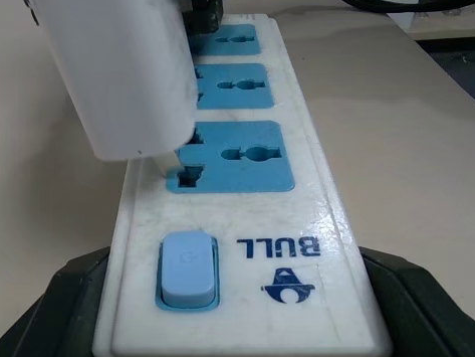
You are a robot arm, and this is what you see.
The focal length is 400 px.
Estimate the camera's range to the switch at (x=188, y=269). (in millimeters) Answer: About 81 mm.
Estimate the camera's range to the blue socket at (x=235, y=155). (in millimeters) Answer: About 115 mm.
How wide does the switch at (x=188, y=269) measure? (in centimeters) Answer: It's about 1.2 cm across.
